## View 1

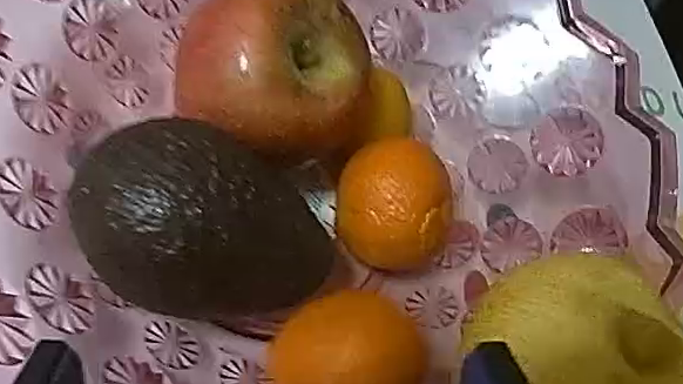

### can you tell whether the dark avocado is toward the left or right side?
left

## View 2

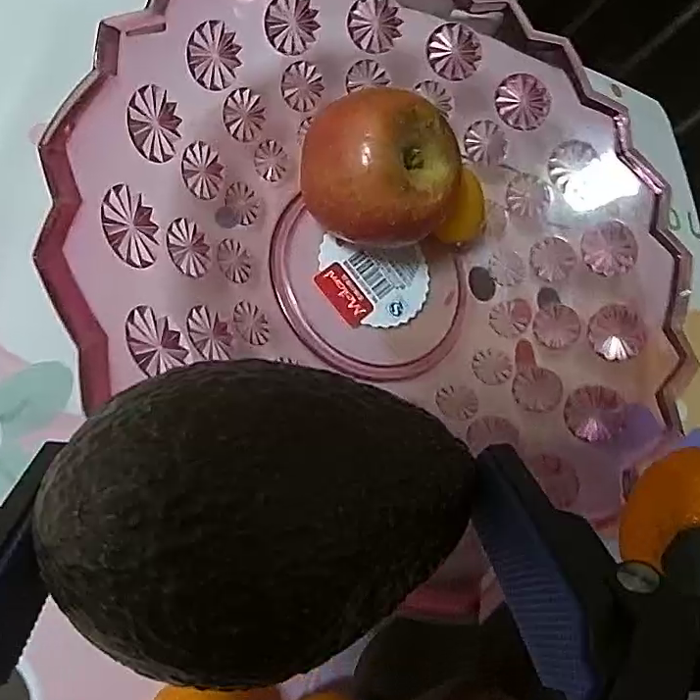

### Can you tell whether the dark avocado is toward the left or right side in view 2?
left

